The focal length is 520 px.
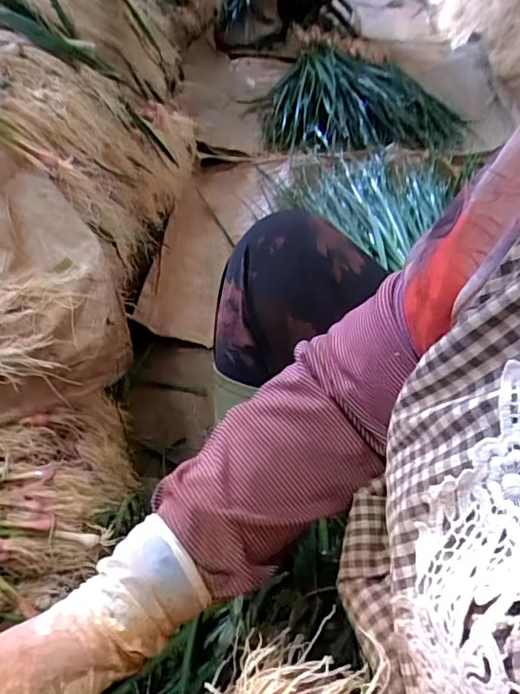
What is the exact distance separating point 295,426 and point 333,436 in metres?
0.024

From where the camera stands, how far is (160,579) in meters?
0.280

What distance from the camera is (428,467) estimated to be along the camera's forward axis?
221mm

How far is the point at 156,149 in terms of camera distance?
0.737 meters

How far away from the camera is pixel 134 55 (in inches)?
29.86

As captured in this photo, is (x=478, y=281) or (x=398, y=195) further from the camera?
(x=398, y=195)

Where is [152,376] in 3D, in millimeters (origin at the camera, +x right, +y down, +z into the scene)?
(-168, 45, 810)

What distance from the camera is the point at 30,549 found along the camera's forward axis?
41.8 cm

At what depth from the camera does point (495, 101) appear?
1193mm

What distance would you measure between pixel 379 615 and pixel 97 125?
0.541 metres

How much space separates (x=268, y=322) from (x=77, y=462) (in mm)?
229

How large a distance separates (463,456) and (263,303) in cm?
27.7

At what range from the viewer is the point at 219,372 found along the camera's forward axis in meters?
0.491

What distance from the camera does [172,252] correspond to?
2.898ft

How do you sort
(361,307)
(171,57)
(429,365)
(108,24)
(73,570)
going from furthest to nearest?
(171,57) → (108,24) → (73,570) → (361,307) → (429,365)

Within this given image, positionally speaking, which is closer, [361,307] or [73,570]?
[361,307]

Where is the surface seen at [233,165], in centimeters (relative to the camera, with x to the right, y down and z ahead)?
(-5.4, -37.0, 106.0)

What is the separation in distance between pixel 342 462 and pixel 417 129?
1.036 meters

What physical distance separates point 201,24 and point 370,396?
1.018m

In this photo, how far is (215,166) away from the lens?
106.6cm

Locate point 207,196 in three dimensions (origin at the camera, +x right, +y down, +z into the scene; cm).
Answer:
(-10.3, -29.6, 102.2)

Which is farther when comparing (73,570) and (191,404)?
(191,404)

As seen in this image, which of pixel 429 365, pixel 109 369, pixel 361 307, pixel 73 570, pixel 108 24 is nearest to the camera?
pixel 429 365
